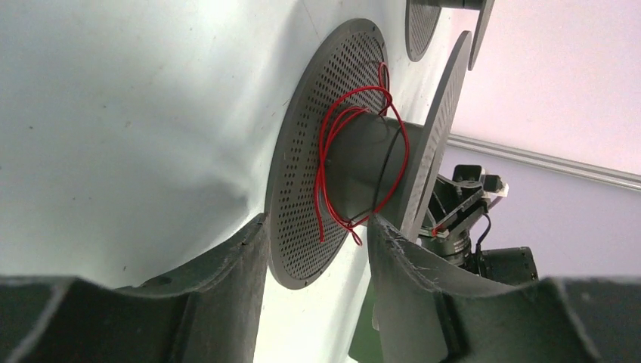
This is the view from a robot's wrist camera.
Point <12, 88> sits 6.2 centimetres from the camera.
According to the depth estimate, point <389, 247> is 10.3 centimetres from the camera.
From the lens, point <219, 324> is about 7.5 centimetres away.
